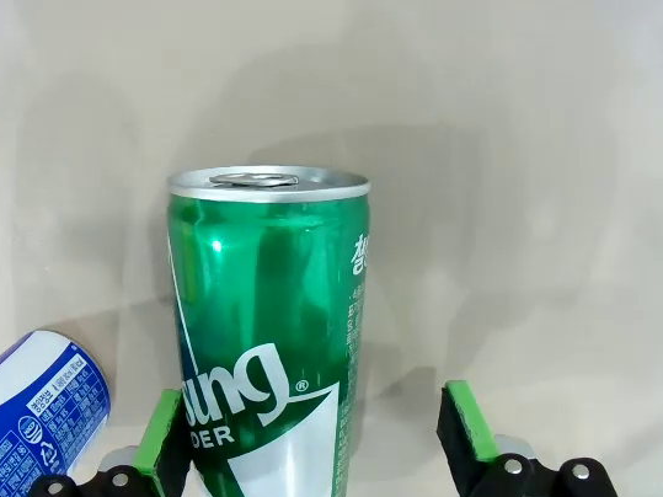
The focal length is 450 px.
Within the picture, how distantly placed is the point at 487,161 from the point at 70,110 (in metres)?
0.140

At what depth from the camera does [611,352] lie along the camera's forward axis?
153mm

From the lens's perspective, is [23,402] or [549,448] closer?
[23,402]

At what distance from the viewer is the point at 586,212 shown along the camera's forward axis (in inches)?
5.43

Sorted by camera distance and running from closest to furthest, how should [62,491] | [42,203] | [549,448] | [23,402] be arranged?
[62,491] → [23,402] → [42,203] → [549,448]

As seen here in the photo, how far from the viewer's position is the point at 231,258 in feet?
0.305

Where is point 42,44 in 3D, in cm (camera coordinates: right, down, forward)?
(-10.2, -7.4, 12.4)

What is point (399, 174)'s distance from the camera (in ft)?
0.447

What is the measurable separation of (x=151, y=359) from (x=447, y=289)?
0.111 meters

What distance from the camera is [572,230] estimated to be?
140 millimetres

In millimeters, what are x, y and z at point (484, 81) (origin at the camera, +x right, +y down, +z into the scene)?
(48, -52, 127)

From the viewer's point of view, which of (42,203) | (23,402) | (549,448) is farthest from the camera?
(549,448)

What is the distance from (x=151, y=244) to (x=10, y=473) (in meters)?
0.089

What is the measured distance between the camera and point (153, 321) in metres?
0.152

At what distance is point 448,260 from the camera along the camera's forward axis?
0.144 metres

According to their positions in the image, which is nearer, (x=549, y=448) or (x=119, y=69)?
(x=119, y=69)

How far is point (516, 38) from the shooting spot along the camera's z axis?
0.404ft

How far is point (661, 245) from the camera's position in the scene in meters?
0.140

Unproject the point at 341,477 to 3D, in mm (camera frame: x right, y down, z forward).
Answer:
(3, 67, 118)

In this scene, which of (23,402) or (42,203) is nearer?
(23,402)

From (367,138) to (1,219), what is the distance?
0.142m

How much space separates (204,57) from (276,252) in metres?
0.075

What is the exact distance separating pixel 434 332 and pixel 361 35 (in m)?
0.101
